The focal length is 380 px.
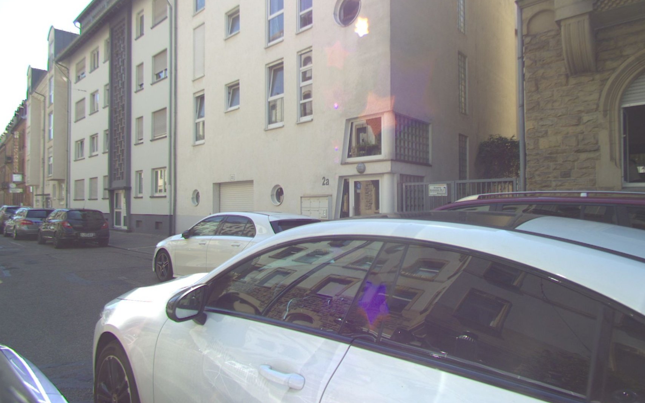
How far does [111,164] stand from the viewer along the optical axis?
2255 centimetres

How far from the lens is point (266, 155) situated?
42.1ft

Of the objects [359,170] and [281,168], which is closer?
[359,170]

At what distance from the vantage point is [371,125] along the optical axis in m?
13.0

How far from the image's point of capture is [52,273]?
852cm

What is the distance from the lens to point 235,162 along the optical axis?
552 inches

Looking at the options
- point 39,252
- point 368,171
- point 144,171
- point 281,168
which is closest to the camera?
point 368,171

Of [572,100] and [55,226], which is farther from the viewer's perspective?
[55,226]

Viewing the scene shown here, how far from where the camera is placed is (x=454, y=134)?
39.7ft

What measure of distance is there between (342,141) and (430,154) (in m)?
2.67

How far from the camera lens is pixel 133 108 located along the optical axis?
2079cm

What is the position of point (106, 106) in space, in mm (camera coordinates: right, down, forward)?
(-13667, -5810, 24011)

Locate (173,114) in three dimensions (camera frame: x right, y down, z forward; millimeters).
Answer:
(-6850, -3935, 17480)

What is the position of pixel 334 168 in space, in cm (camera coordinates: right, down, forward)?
(35, -92, 1065)

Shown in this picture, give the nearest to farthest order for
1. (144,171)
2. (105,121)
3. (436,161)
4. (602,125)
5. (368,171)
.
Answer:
(602,125) → (368,171) → (436,161) → (144,171) → (105,121)

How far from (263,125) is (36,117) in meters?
37.1

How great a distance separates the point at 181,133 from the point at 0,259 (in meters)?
8.00

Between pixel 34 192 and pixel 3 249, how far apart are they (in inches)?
1283

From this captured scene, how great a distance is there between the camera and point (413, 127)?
33.7ft

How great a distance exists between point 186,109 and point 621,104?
15502 millimetres

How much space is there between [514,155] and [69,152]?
3028 cm

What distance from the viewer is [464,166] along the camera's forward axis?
12.9 meters

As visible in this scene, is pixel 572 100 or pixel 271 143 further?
pixel 271 143
